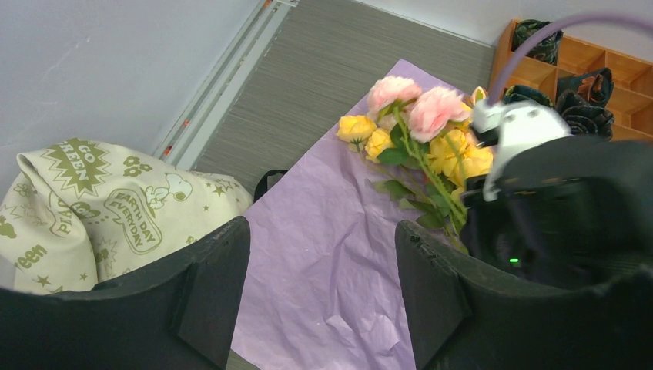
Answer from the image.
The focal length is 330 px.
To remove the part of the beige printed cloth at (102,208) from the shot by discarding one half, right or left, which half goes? left
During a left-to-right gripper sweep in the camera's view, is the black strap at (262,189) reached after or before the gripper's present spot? before
